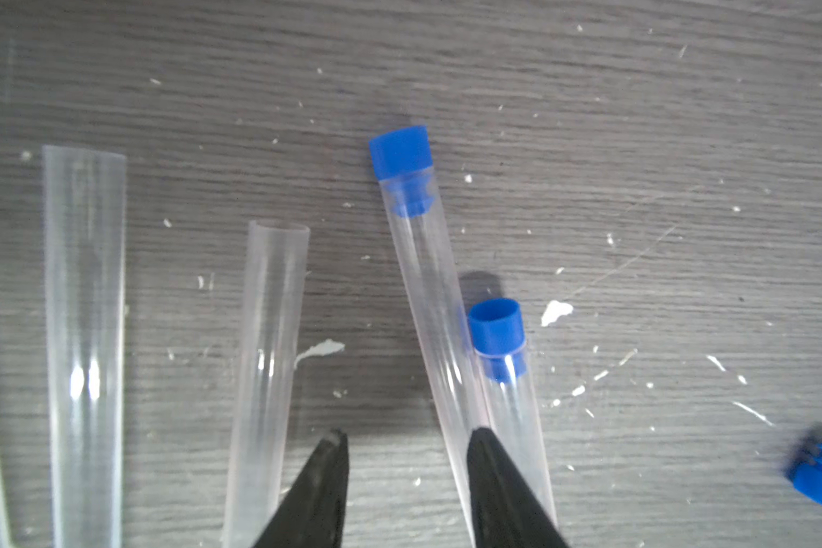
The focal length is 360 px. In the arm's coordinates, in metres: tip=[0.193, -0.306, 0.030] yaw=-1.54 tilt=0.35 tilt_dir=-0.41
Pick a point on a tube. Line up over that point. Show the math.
Tube: pixel (276, 251)
Going straight down, the gripper lands at: (387, 408)
Error right in the picture ~ -0.032 m
Error up in the picture ~ 0.049 m
Picture right, in the arm's axes = (cos(yaw), sin(yaw)) = (cos(-1.54), sin(-1.54)) = (0.031, -1.000)
Picture up, in the arm's axes = (-sin(yaw), cos(yaw)) = (1.000, 0.031)
Move = error right * picture right + error up * picture up = -0.032 * (0.031, -1.000) + 0.049 * (1.000, 0.031) = (0.048, 0.034) m
New position = tip + move = (0.193, -0.306) + (0.048, 0.034) = (0.241, -0.272) m
Distance to move = sqrt(0.048**2 + 0.034**2) = 0.059 m
Lined up already (within 0.02 m)? 0.059 >= 0.02, so no
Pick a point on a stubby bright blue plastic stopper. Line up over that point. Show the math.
Stubby bright blue plastic stopper: pixel (494, 318)
Going straight down, the gripper lands at: (387, 408)
Error right in the picture ~ 0.029 m
Error up in the picture ~ 0.031 m
Picture right, in the arm's axes = (cos(yaw), sin(yaw)) = (cos(-1.54), sin(-1.54)) = (0.031, -1.000)
Picture up, in the arm's axes = (-sin(yaw), cos(yaw)) = (1.000, 0.031)
Move = error right * picture right + error up * picture up = 0.029 * (0.031, -1.000) + 0.031 * (1.000, 0.031) = (0.032, -0.028) m
New position = tip + move = (0.193, -0.306) + (0.032, -0.028) = (0.225, -0.334) m
Distance to move = sqrt(0.032**2 + (-0.028)**2) = 0.043 m
Lined up already (within 0.02 m)? 0.043 >= 0.02, so no
